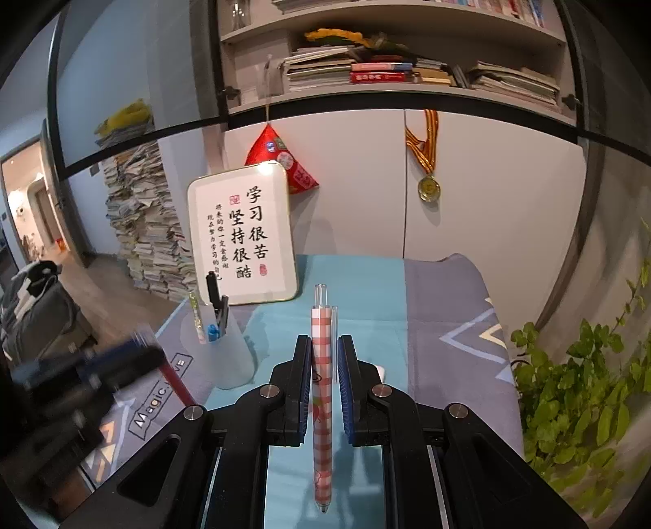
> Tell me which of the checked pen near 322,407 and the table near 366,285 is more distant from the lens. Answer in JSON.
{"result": "table"}
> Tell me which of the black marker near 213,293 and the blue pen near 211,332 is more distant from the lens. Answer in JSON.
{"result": "black marker"}
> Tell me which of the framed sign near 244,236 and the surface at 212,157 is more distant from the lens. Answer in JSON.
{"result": "surface at 212,157"}
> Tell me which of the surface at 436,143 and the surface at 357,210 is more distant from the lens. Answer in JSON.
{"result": "surface at 357,210"}
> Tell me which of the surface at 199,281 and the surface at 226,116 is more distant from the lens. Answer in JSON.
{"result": "surface at 226,116"}
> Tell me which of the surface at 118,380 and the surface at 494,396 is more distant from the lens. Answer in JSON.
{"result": "surface at 494,396"}
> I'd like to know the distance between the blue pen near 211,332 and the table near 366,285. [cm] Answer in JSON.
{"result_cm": 29.4}
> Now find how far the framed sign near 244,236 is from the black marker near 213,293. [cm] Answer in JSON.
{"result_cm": 15.8}
